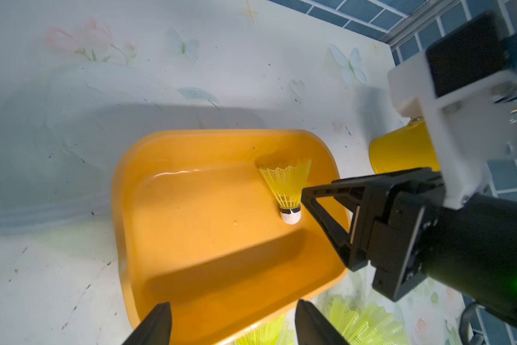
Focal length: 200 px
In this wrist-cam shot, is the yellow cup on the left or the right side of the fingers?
Right!
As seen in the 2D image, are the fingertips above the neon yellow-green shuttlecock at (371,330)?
Yes.
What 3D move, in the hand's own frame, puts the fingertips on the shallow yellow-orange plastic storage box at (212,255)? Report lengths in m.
Move the gripper 0.023 meters left, 0.074 meters down and 0.108 meters forward.
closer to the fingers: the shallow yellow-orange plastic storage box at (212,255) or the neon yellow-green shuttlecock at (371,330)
Looks like the shallow yellow-orange plastic storage box.
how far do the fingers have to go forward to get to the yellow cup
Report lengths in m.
That'd be 0.284 meters.
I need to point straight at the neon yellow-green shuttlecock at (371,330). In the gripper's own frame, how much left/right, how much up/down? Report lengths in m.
Aligning the claw with the neon yellow-green shuttlecock at (371,330) in the end effector's frame takes 0.187 meters right and 0.189 meters down.
